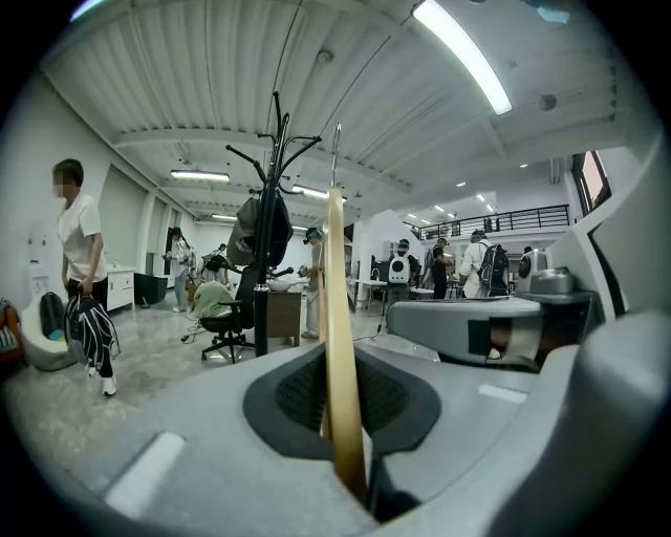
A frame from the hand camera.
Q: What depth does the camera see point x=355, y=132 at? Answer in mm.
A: 1814 millimeters.
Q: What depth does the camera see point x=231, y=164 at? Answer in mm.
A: 2409 millimeters.
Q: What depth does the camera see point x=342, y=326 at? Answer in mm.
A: 93 millimeters.
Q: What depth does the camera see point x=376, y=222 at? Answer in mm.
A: 4404 millimeters.
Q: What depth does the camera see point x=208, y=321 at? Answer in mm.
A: 1355 millimeters.
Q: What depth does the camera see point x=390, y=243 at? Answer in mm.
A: 4467 millimeters.
